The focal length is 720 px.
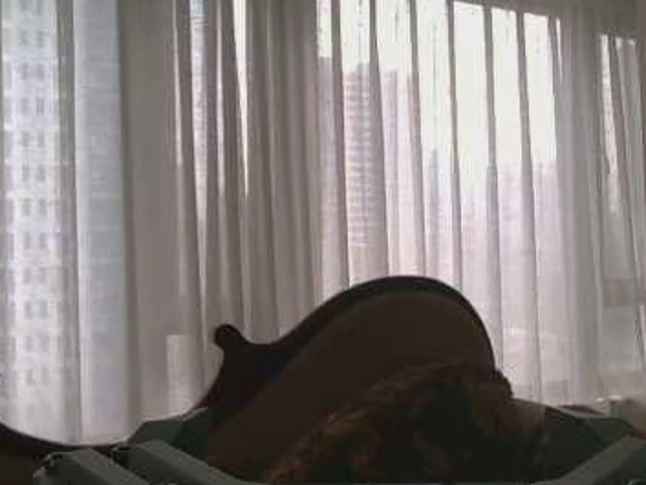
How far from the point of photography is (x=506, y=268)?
279.2 centimetres

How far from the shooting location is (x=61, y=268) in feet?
6.925

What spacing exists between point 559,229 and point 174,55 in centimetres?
165.1

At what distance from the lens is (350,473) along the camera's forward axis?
4.948 feet

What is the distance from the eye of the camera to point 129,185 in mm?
2205

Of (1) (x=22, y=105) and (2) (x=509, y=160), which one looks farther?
(2) (x=509, y=160)

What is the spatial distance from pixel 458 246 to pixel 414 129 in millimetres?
469

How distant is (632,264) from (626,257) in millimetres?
39

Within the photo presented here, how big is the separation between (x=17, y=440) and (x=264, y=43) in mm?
1486

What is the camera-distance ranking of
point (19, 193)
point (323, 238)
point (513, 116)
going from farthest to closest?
point (513, 116) > point (323, 238) > point (19, 193)

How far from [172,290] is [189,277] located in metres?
0.065

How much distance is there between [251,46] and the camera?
241.4 cm

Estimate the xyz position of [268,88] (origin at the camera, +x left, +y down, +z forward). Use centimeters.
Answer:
(18.2, -51.7, 243.3)

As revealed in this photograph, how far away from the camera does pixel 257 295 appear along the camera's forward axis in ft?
7.762

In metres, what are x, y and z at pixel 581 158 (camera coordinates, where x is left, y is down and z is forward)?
(-1.082, -0.354, 2.985)

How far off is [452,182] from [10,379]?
165.0 cm

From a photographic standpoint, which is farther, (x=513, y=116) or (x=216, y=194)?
(x=513, y=116)

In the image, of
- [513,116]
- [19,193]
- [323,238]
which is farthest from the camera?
[513,116]

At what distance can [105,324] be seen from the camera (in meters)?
2.155

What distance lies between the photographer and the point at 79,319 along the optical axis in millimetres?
2126

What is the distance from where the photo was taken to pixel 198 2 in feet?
7.658

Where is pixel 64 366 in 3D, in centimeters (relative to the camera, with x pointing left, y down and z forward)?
(74.9, 36.2, 210.6)

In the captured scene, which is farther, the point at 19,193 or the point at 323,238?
the point at 323,238
